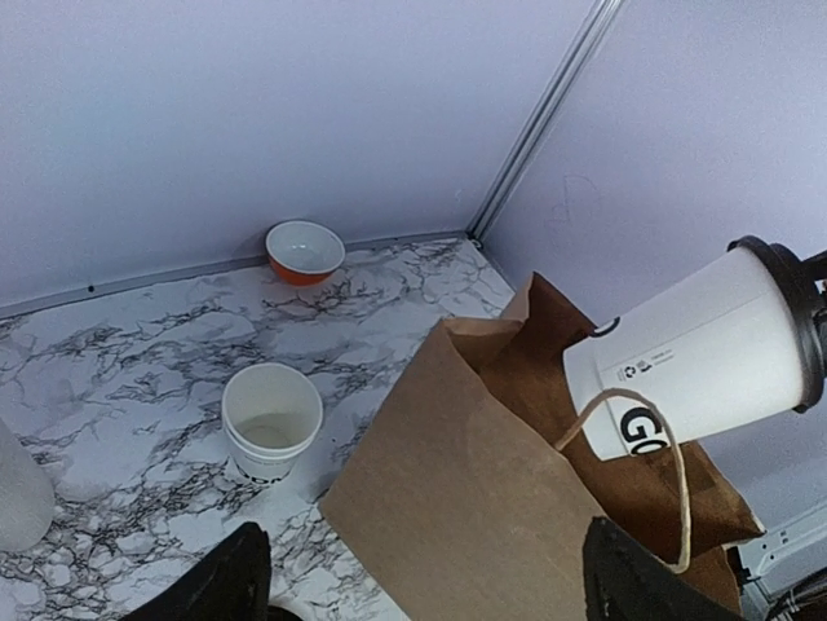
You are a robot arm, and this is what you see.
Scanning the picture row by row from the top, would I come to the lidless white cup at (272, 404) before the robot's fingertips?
Yes.
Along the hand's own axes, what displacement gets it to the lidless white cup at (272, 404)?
Left by 5.7 inches, down by 6.0 inches, forward by 10.4 inches.
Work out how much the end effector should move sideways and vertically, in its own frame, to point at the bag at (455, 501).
Right by 0.8 inches, down by 4.9 inches.
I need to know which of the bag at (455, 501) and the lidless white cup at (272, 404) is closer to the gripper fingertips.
The bag.
